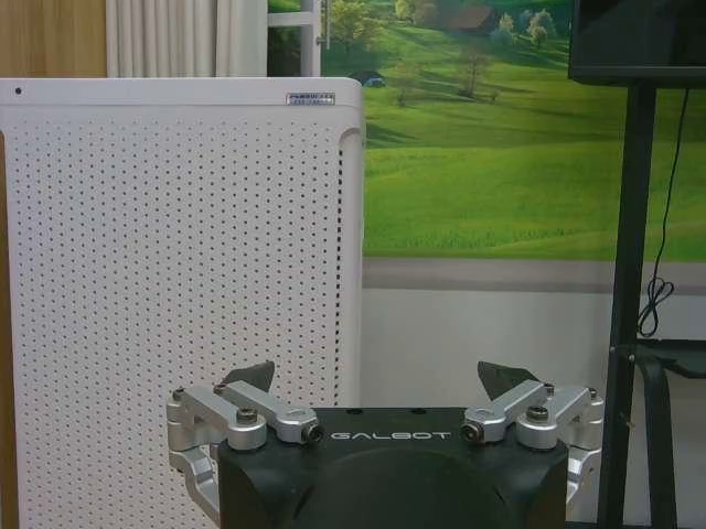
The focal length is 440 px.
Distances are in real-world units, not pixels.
Input: From the point at (21, 104), how far is the point at (552, 218)? No need to be exact. Don't use digits.
Output: Forty-four inches
Input: How far is the point at (249, 49) from me, looking through this camera? No need to be exact. Don't use digits.
Output: Forty inches
Input: How far would I have to move to get from the point at (249, 49) to the point at (537, 45) in a straight line? No need to be exact. Don't use digits.
Output: Twenty-eight inches
Input: Estimate the true distance between the point at (633, 212) and the point at (441, 18). No need to be exact. Don't use digits.
Output: Twenty-six inches
Input: Say the depth of the point at (537, 45). No need to be exact. Don't use digits.
Output: Forty-three inches
Input: Is the point at (552, 218) nearer the camera than the point at (220, 360), or is it the reverse?
Output: The point at (220, 360)
Input: Out of the point at (633, 212) and the point at (21, 104), which one is the farther away?
Output: The point at (633, 212)
